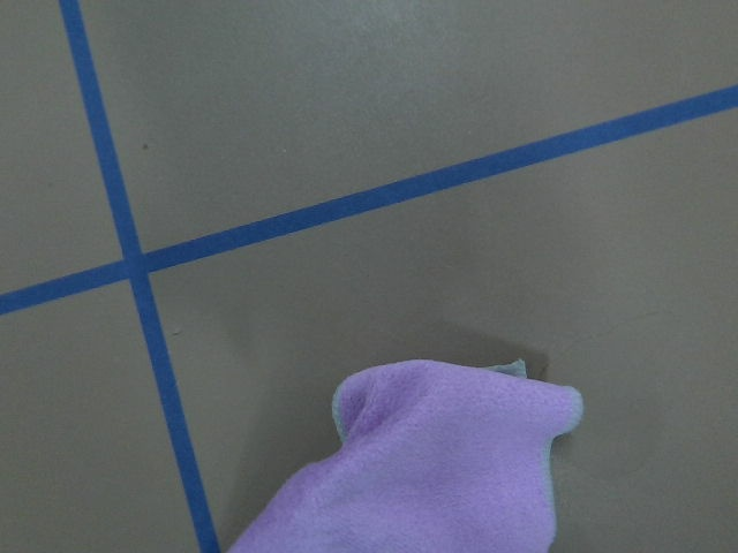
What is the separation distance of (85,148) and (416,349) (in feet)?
0.644

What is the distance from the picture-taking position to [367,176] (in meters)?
0.263

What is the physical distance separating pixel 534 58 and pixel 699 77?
78 millimetres

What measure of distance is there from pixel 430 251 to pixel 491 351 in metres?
0.057

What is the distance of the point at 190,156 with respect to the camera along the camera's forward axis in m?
0.268

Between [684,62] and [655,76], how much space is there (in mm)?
15

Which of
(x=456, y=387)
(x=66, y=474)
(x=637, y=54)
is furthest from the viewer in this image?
(x=66, y=474)

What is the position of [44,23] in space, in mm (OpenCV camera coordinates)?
(-167, -129, 272)

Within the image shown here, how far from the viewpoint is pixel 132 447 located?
0.272 m

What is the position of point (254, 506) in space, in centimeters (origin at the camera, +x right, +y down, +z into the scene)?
(-5.9, 11.7, 26.9)

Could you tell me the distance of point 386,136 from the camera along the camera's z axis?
262 mm

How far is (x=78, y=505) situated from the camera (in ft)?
0.899

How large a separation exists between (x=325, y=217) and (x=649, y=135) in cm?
16.0

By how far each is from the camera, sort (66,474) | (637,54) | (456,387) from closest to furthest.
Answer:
(456,387), (637,54), (66,474)

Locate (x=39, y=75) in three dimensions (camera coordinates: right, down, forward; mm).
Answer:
(-170, -102, 273)

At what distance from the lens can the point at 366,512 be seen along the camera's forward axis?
219 millimetres

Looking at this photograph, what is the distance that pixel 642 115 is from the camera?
254 mm

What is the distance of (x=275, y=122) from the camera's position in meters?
0.265

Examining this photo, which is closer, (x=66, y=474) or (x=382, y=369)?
(x=382, y=369)

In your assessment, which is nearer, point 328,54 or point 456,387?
point 456,387

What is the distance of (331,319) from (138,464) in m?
0.124

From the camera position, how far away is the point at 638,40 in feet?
0.831

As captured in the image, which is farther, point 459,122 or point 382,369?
point 459,122
